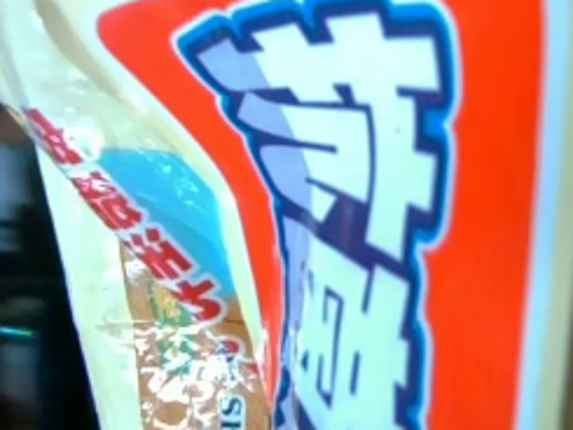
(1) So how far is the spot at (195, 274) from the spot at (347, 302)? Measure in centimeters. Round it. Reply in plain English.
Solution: distance from the spot at (195, 274) to the spot at (347, 302) is roughly 6 centimeters
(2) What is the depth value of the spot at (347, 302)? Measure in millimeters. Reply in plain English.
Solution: The spot at (347, 302) has a depth from the camera of 62 millimeters.
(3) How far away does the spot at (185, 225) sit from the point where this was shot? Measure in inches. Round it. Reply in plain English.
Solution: The spot at (185, 225) sits 4 inches from the camera.
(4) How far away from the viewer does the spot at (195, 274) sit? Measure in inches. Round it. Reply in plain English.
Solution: Seen from the camera, the spot at (195, 274) lies at a depth of 5 inches.
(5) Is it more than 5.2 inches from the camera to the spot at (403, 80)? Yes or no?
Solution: no
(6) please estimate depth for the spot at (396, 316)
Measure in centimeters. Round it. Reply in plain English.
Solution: In this image, the depth of the spot at (396, 316) is roughly 6 centimeters.
